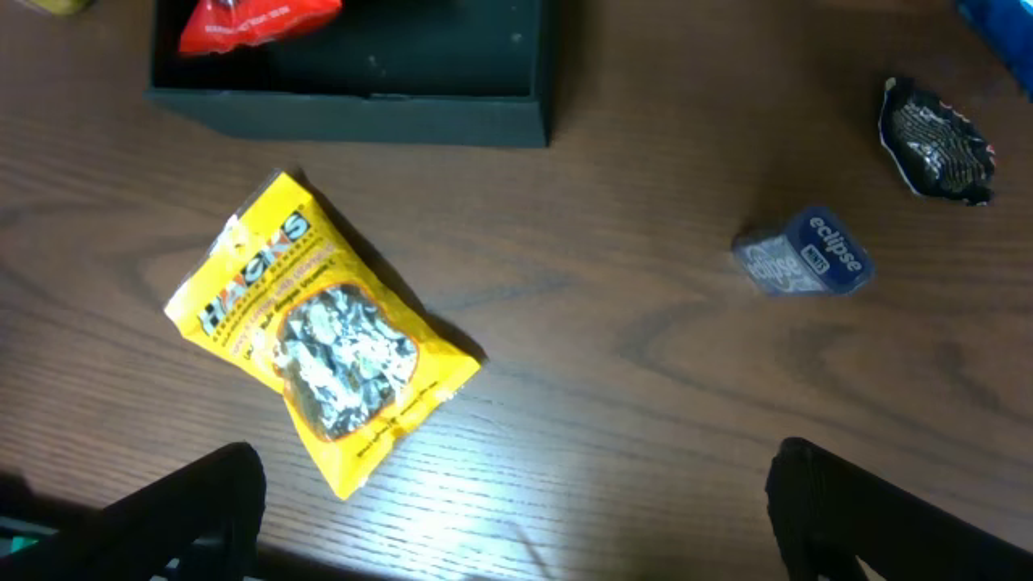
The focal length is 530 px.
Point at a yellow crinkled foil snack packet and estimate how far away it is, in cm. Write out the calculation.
Position in the image: (281, 304)
Edge pixels: (219, 237), (410, 431)
Apparent size = sqrt((410 - 219)^2 + (431 - 237)^2) = 272 px
Physical size: about 16.5 cm
Depth = focal length * physical size / apparent size = 530 * 16.5 / 272 = 32.2 cm
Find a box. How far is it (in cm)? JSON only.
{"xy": [425, 71], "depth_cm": 31.7}
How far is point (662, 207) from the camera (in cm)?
30.5
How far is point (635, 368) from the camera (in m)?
0.305
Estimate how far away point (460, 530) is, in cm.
31.6
